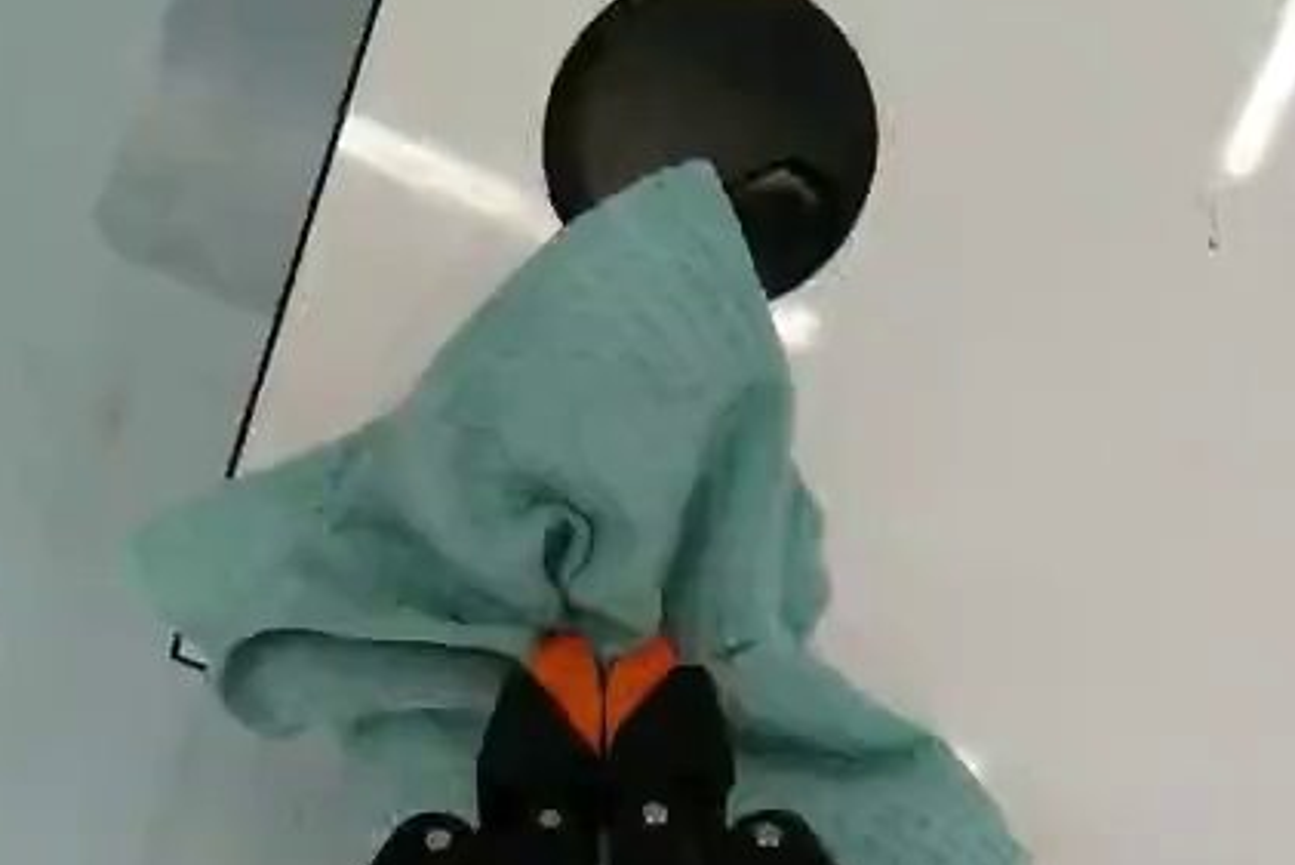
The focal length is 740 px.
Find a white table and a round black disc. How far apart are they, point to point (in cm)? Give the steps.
White table: at (1182, 555), depth ≈ 21.2 cm
Round black disc: at (662, 72), depth ≈ 19.8 cm
Gap across the image ≈ 20.1 cm
Depth gap = 21.2 − 19.8 = 1.4 cm
Straight-line distance = √(gap across the image² + depth gap²) = √(20.1² + 1.4²) = 20.1 cm
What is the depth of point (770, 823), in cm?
12.6
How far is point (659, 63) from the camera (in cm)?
19.8
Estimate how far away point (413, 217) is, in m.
0.204
